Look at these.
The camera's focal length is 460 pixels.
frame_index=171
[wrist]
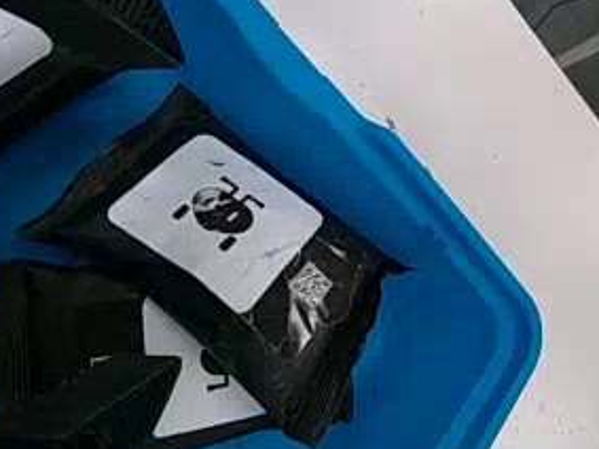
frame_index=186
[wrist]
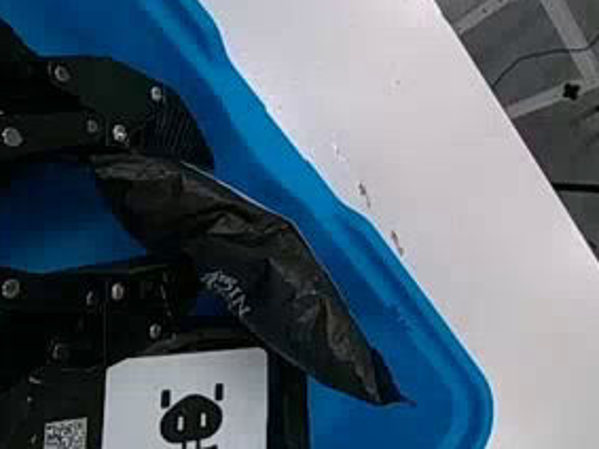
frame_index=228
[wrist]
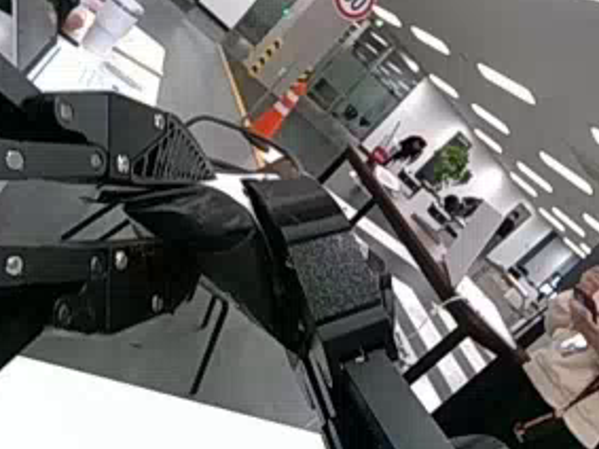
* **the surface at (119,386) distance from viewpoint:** 53 cm.
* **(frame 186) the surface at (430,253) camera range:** 29 cm.
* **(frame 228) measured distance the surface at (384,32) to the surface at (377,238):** 344 cm.
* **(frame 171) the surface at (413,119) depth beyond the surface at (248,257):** 9 cm.
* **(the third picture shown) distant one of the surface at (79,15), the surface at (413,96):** The surface at (413,96).
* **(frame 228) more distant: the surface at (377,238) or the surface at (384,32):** The surface at (384,32).
